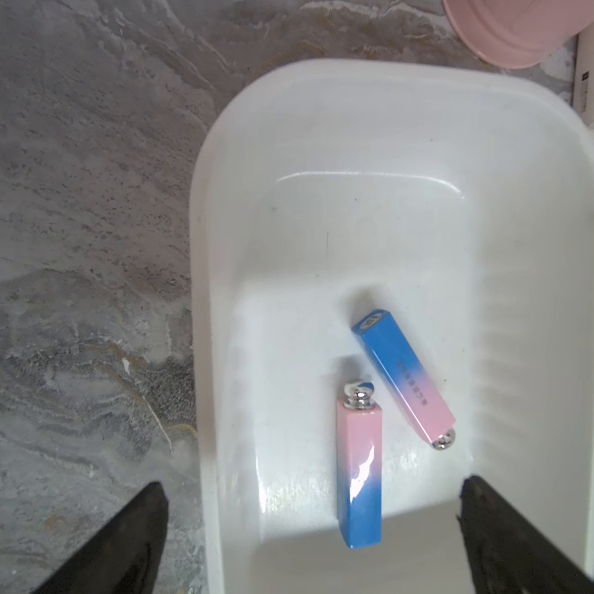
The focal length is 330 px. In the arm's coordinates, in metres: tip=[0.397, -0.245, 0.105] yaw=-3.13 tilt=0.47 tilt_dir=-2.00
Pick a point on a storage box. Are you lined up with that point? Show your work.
Storage box: pixel (202, 258)
Where the gripper would land: (281, 397)
Offset right in the picture ≈ -0.031 m
Offset up in the picture ≈ 0.064 m
Picture right, in the arm's axes = (cos(yaw), sin(yaw)) = (cos(-3.13), sin(-3.13)) = (-1.000, -0.012)
Picture up, in the arm's axes = (-sin(yaw), cos(yaw)) = (0.012, -1.000)
Move = offset right × picture right + offset up × picture up = -0.031 × (-1.000, -0.012) + 0.064 × (0.012, -1.000) = (0.032, -0.064) m
Goal = tip + move = (0.397, -0.245) + (0.032, -0.064) = (0.429, -0.309) m
Length of the move = √(0.032² + (-0.064)²) = 0.072 m
Lined up (within 0.02 m)? 0.072 ≥ 0.02, so no
